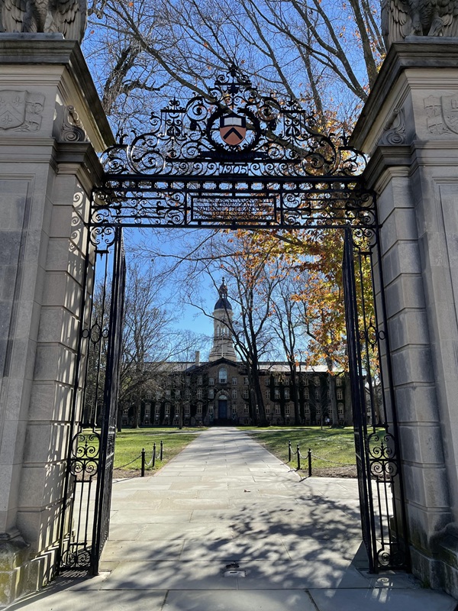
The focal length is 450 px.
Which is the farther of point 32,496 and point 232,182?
point 232,182

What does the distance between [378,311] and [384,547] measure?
9.95 feet

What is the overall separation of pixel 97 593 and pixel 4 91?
230 inches

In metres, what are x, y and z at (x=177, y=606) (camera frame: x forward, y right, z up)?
(4.07, -0.47, -2.75)

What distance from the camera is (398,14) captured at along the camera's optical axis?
614 centimetres

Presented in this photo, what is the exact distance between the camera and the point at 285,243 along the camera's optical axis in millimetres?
13375

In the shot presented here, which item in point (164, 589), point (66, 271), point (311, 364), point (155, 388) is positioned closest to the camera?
point (164, 589)

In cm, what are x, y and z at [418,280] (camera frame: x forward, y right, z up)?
(532, 226, 30)

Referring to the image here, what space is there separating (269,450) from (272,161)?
16581mm

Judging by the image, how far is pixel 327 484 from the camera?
1114 cm

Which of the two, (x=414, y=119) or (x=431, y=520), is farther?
(x=414, y=119)

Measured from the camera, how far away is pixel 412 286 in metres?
5.29

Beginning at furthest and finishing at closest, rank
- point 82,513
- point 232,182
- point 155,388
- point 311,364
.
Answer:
point 155,388 → point 311,364 → point 82,513 → point 232,182

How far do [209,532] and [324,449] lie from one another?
44.9ft

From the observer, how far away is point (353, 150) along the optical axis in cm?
643

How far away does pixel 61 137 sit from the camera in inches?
220

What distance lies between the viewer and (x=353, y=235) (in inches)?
253

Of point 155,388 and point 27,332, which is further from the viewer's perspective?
point 155,388

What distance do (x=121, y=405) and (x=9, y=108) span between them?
32.6 metres

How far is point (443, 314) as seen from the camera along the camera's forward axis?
500cm

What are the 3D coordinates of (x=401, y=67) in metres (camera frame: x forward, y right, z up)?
(5.60, 2.16, 2.99)

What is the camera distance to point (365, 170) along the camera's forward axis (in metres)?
6.17

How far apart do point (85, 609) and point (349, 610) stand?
94.2 inches
